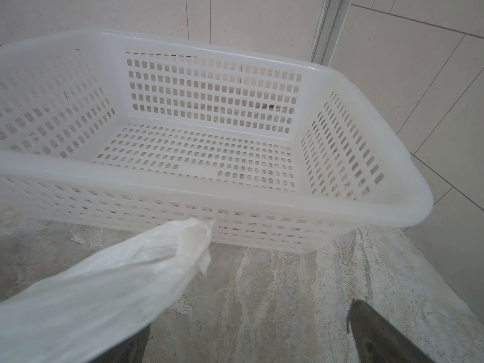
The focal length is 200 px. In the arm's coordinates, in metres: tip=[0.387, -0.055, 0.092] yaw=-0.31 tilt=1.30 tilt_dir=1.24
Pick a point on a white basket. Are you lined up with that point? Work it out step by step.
White basket: pixel (153, 130)
Where the gripper would land if it went straight down: (241, 348)
Gap right in the image: about -0.154 m
Gap up in the image: about 0.256 m
Image right, in the arm's axes = (cos(yaw), sin(yaw)) = (cos(-0.31), sin(-0.31)) = (0.952, -0.305)
Image up, in the arm's axes = (-sin(yaw), cos(yaw)) = (0.305, 0.952)
Move = gap right * image right + gap up * image up = -0.154 * (0.952, -0.305) + 0.256 * (0.305, 0.952) = (-0.069, 0.291) m
New position = tip + move = (0.387, -0.055) + (-0.069, 0.291) = (0.318, 0.236) m
Distance to move = sqrt((-0.069)^2 + 0.291^2) = 0.299 m
Lined up (within 0.02 m)? 0.299 >= 0.02, so no
